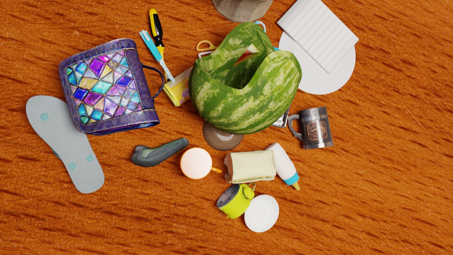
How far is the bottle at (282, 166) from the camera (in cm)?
89.1
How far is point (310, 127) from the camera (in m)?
0.864
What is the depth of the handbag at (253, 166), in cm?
84.3
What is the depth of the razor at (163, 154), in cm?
83.8
